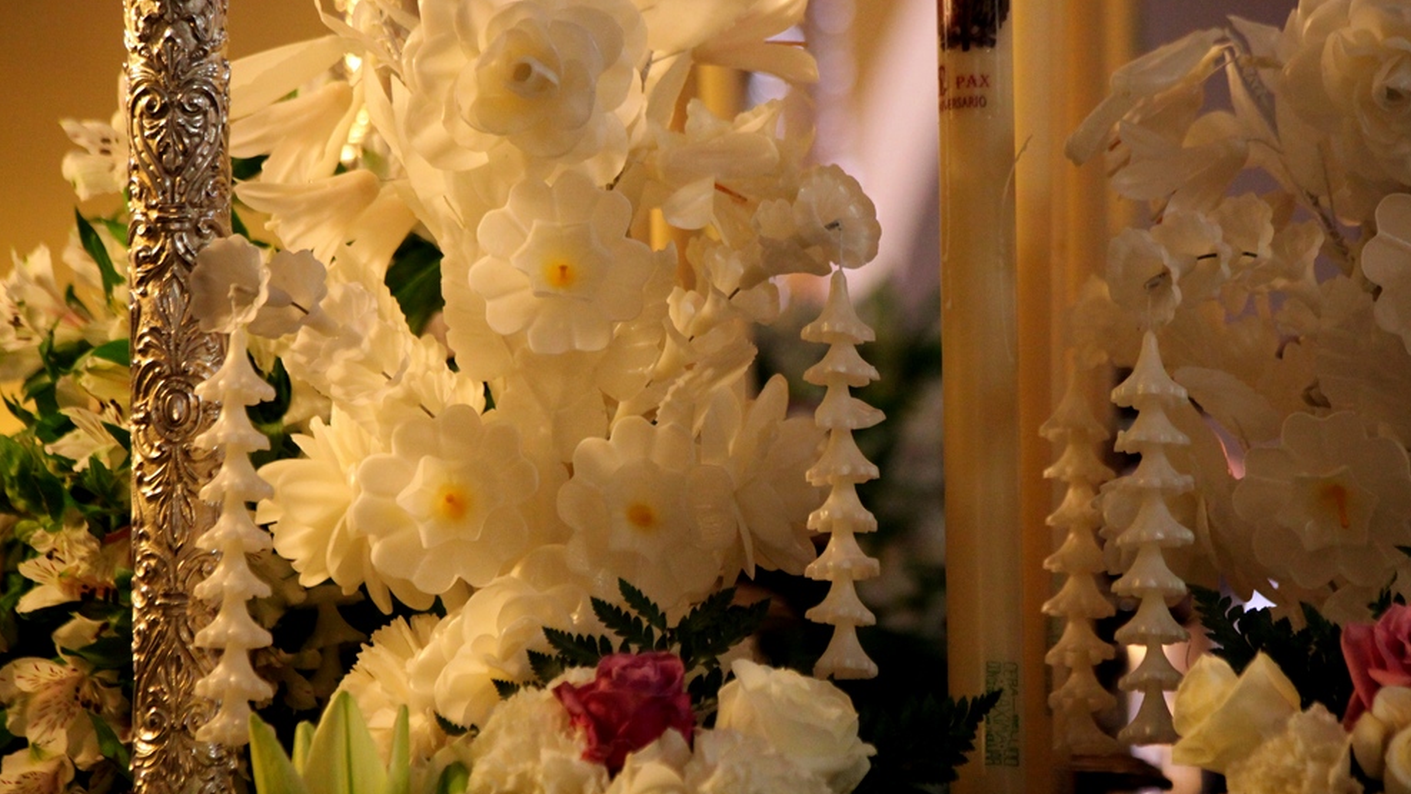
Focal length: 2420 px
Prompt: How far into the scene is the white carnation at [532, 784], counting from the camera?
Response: 88.7 cm.

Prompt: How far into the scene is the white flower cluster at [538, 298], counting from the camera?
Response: 101.1 cm.

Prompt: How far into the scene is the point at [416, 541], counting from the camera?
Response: 103.4 cm.

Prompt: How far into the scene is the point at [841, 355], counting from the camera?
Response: 100.6 cm.

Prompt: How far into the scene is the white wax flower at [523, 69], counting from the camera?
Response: 97.6 cm.

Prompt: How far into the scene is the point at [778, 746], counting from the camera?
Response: 90.7 cm.

